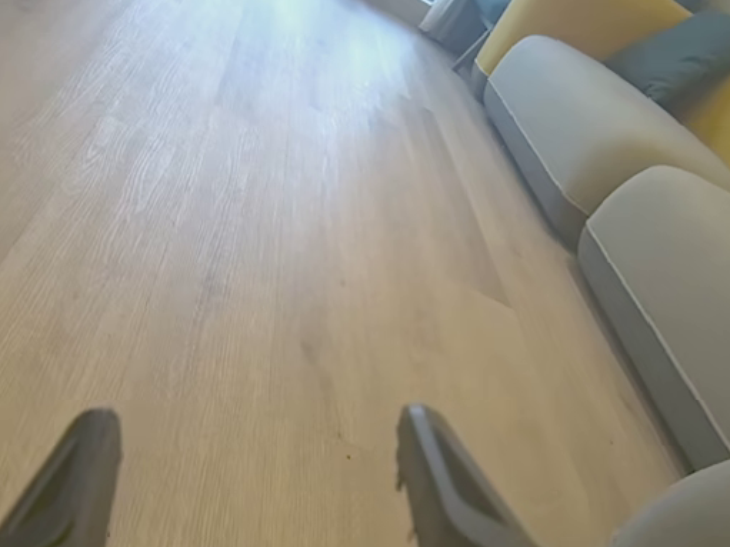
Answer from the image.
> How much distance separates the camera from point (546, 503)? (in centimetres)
Roughly 103.7 cm.
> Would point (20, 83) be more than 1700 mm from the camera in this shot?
No.
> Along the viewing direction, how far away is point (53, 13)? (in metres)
Roughly 1.552 m.
